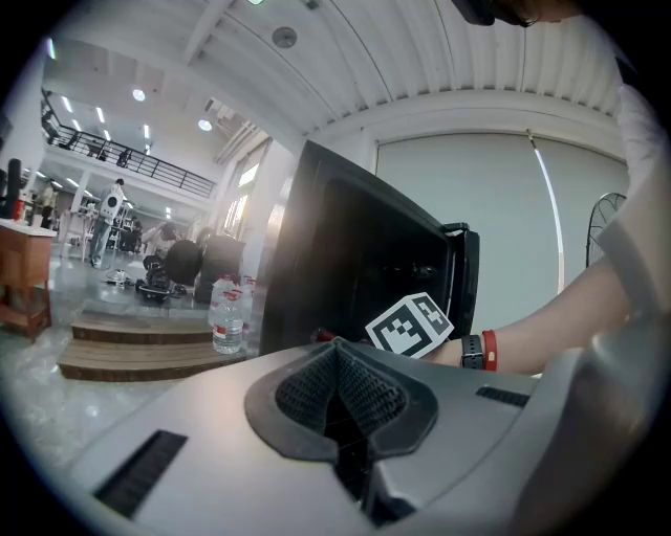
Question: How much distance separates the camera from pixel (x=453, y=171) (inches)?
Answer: approx. 49.6 in

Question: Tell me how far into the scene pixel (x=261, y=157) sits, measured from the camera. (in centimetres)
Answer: approx. 403.5 cm

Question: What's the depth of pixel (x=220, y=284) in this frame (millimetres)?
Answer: approx. 1410 mm

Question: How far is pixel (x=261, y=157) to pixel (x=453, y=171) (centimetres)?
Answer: approx. 502.1 cm

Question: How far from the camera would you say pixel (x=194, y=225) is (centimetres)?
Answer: approx. 506.7 cm

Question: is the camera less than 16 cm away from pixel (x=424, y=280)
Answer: no

